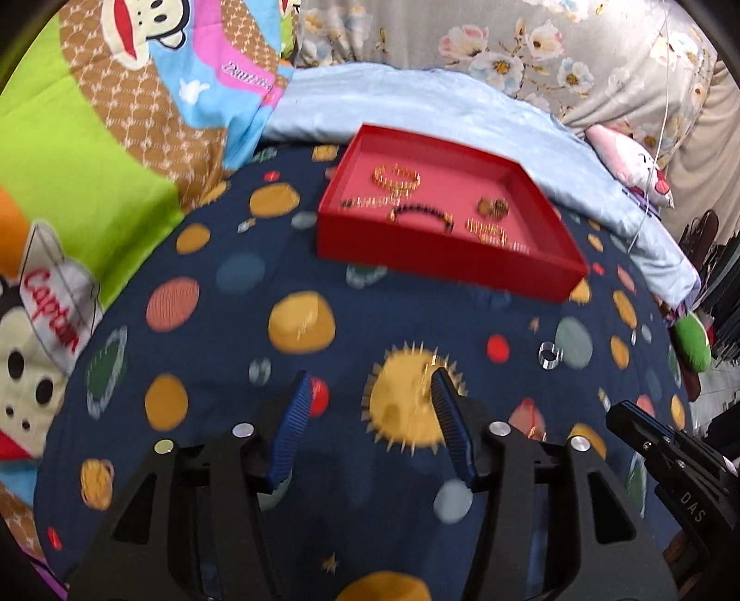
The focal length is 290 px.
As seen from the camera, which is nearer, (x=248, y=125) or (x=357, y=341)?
(x=357, y=341)

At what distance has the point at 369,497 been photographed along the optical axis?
0.13 metres

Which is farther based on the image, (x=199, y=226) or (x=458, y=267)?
(x=199, y=226)

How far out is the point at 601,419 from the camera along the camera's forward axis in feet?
0.55

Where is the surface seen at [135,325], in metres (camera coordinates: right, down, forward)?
(-0.183, 0.019, 0.165)

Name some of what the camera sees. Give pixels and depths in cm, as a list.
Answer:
- red tray (444, 264): 21.9 cm

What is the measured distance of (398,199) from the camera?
304 millimetres

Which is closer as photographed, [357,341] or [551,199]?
[357,341]

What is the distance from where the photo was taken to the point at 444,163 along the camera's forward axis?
0.37 m

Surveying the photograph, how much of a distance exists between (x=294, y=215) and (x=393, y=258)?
115mm

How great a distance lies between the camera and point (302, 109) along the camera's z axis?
0.39 m

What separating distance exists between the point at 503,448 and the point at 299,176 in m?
0.34

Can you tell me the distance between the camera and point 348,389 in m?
0.17

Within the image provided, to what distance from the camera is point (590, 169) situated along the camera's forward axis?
60.1 centimetres

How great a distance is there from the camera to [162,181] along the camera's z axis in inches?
8.55

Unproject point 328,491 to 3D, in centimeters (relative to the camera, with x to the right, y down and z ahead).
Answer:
(-2.3, 10.3, 12.8)

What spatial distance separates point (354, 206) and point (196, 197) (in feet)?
0.62

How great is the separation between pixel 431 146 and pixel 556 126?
0.97m
